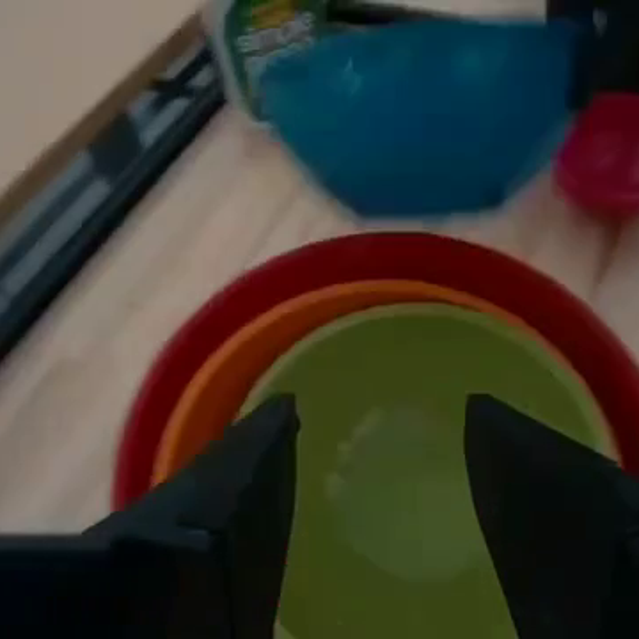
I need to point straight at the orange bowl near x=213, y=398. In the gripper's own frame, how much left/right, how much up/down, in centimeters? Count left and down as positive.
(7.9, 8.6)
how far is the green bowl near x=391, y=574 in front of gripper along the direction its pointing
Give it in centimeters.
13.9
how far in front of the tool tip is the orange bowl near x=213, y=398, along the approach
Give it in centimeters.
17.8
